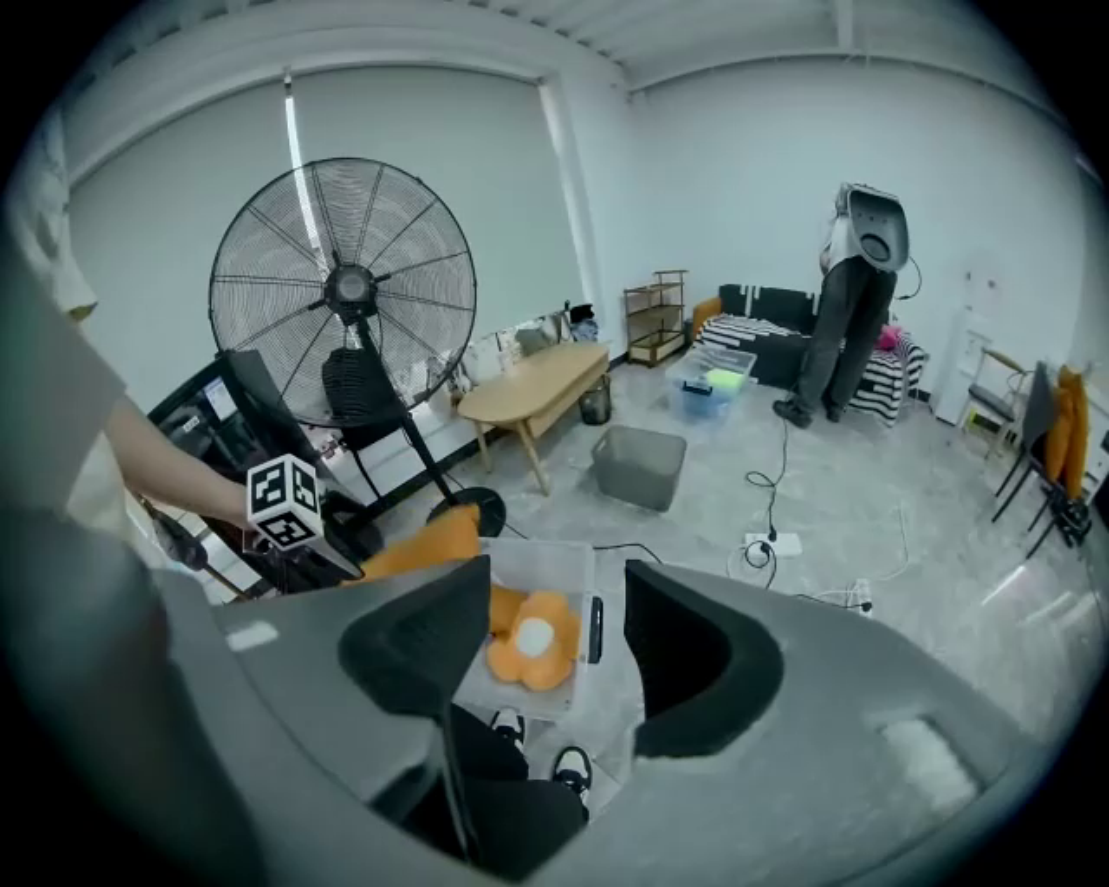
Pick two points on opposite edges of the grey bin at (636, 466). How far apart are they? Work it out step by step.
True size ~ 31.5 cm
Edges: (626, 501), (644, 430)
Size in the image = sqrt((644 - 626)**2 + (501 - 430)**2) = 73 px
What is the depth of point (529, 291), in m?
1.664
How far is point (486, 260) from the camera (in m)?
1.407
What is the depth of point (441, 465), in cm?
145.7
